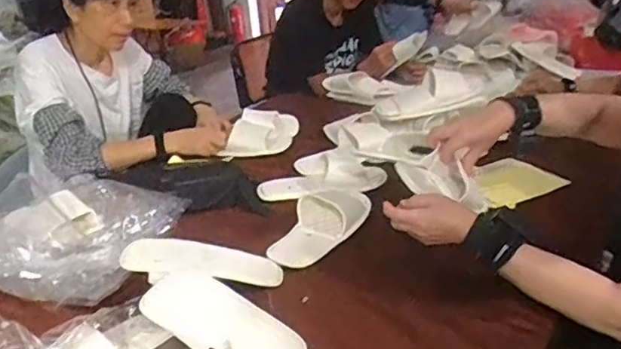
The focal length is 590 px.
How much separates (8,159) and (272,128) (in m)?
0.783

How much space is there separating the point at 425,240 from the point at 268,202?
0.355m

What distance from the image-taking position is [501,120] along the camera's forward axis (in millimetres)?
1054

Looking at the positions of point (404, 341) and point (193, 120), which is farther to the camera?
point (193, 120)

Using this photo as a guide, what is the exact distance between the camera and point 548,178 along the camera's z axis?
1172 mm

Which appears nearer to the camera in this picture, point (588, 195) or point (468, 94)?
point (588, 195)

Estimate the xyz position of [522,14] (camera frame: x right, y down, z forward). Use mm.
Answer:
(898, -678, 2522)

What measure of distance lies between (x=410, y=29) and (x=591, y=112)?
164.3 cm

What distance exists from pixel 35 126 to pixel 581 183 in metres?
1.160

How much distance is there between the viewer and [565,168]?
44.83 inches

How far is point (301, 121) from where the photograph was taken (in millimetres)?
1533

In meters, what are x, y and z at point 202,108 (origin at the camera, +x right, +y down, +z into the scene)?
(-0.294, -0.180, 1.585)

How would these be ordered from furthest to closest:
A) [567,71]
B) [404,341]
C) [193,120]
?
[567,71]
[193,120]
[404,341]

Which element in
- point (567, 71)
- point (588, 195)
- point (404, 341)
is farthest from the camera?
point (567, 71)

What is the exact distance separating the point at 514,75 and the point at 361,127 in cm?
103.4

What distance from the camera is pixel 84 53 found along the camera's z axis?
1.407 meters

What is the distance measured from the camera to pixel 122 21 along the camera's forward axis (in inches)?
53.15

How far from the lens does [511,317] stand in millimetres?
788

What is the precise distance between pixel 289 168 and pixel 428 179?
41.7 cm

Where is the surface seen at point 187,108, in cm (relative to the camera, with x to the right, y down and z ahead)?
(-32.0, -17.0, 151.2)

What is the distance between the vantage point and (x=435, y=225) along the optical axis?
0.861 m

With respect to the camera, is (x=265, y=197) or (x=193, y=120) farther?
(x=193, y=120)

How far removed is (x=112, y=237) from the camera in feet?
3.285
